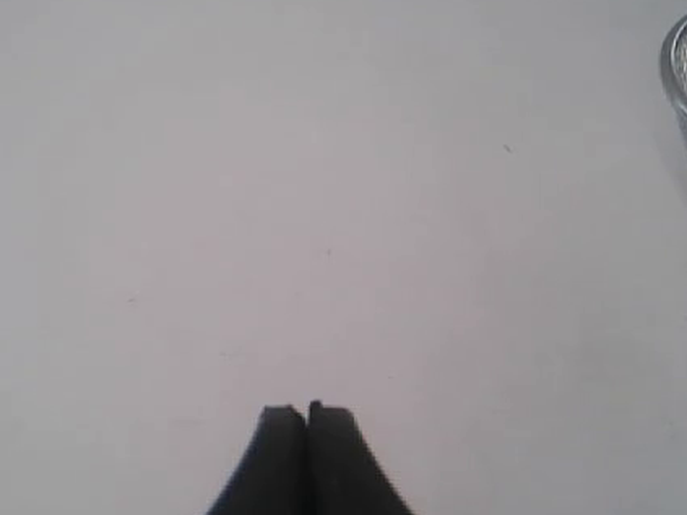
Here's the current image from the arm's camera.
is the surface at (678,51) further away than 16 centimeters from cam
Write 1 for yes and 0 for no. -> 1
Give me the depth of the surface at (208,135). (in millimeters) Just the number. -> 430
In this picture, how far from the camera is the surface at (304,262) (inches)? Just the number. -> 13.9
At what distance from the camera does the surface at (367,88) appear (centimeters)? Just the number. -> 47.3
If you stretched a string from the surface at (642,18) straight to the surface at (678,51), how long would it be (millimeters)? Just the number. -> 192
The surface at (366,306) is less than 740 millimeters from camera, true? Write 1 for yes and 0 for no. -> 1
